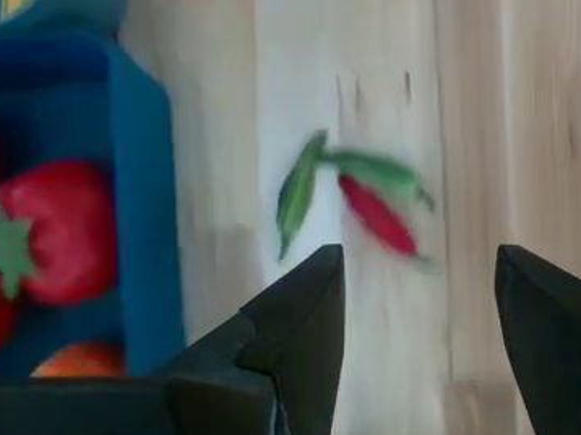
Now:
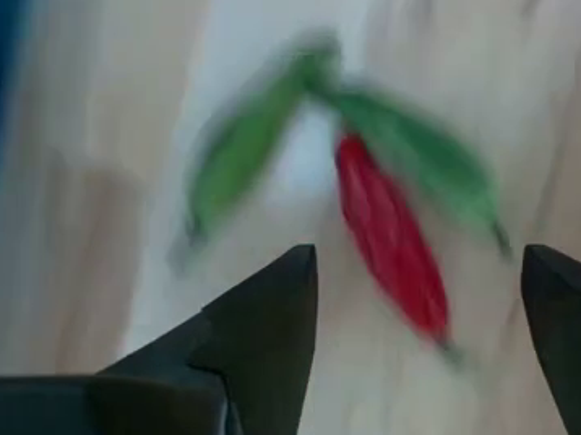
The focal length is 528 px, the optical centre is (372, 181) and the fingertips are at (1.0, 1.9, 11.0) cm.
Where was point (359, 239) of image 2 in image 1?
[361, 219]
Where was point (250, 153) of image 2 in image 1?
[300, 196]
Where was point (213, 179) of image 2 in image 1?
[287, 213]
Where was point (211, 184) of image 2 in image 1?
[287, 216]
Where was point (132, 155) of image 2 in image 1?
[242, 215]
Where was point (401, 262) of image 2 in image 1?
[385, 224]
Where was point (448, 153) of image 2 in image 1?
[391, 168]
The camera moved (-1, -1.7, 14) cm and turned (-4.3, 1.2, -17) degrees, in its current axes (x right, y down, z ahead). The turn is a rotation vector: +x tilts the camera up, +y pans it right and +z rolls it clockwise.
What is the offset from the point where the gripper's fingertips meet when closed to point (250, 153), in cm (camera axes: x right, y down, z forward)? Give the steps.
In image 1: (300, 196)
Lens distortion: small
Corrected for the turn = (300, 196) rotated by (4.3, -1.2, 17) degrees = (293, 133)
Parallax in x = 293 - 250 = 43 px
Pixels from centre = 293 - 372 = -79 px
Depth = (focal length * move right - pixels from centre * move ahead) / parallax = (528 * (-1) - (-79) * 14) / 43 = (-528 - (-1106)) / 43 = 578 / 43 = 13.4 cm
Right of the camera = (x - centre x) * depth / focal length = (250 - 372) * 13.4 / 528 = -3.1 cm
Down from the camera = (y - centre y) * depth / focal length = (153 - 181) * 13.4 / 528 = -0.7 cm
Offset = (right, down, depth) - fingertips = (-3.1, -0.7, 13.4) - (1.0, 1.9, 11.0) = (-4.1, -2.6, 2.4) cm
Between the fingers? no
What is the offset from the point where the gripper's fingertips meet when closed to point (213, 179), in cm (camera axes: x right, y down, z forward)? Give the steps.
In image 1: (287, 213)
Lens distortion: small
Corrected for the turn = (287, 213) rotated by (4.3, -1.2, 17) degrees = (276, 146)
Parallax in x = 276 - 213 = 63 px
Pixels from centre = 276 - 372 = -96 px
Depth = (focal length * move right - pixels from centre * move ahead) / parallax = (528 * (-1) - (-96) * 14) / 63 = (-528 - (-1344)) / 63 = 816 / 63 = 13.0 cm
Right of the camera = (x - centre x) * depth / focal length = (213 - 372) * 13.0 / 528 = -3.9 cm
Down from the camera = (y - centre y) * depth / focal length = (179 - 181) * 13.0 / 528 = 0.0 cm
Offset = (right, down, depth) - fingertips = (-3.9, 0.0, 13.0) - (1.0, 1.9, 11.0) = (-4.9, -1.9, 2.0) cm
Between the fingers? no
